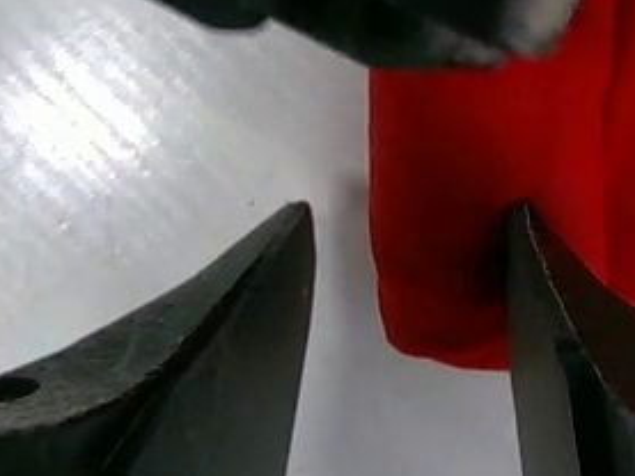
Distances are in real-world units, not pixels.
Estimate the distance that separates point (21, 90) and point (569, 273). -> About 10.7 centimeters, straight-line.
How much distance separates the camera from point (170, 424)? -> About 8.0 centimeters from the camera.
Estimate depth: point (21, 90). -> The depth is 16.9 centimeters.
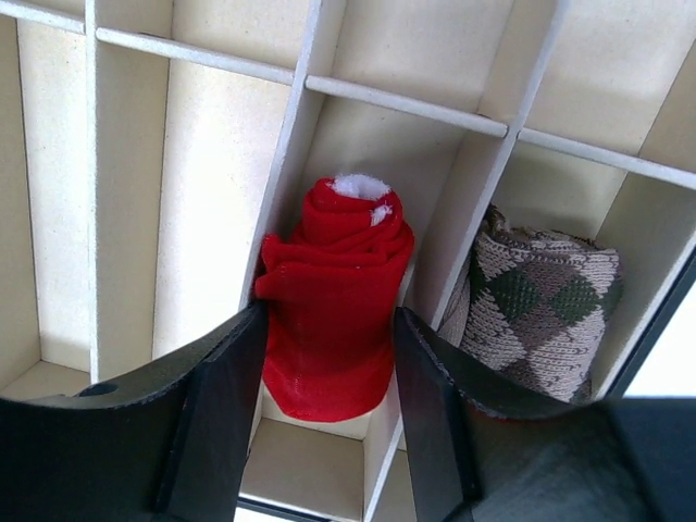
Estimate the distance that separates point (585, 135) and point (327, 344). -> About 11.8 centimeters, straight-line.
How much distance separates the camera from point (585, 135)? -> About 15.1 centimeters from the camera.
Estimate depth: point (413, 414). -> The depth is 10.3 centimeters.
